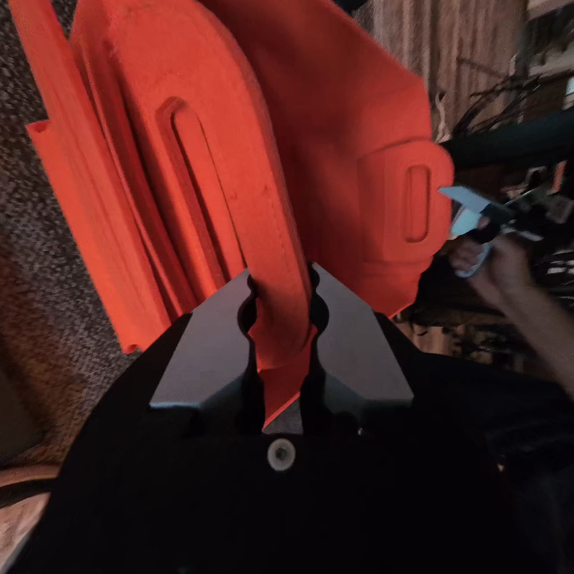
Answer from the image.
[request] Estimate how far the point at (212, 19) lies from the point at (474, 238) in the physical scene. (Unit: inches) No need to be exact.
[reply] 16in
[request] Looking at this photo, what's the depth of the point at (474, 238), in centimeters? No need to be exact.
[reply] 36cm
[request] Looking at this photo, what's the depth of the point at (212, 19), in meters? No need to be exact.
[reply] 0.08m
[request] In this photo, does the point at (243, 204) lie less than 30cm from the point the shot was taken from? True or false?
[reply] true
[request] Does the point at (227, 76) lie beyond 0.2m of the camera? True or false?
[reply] false
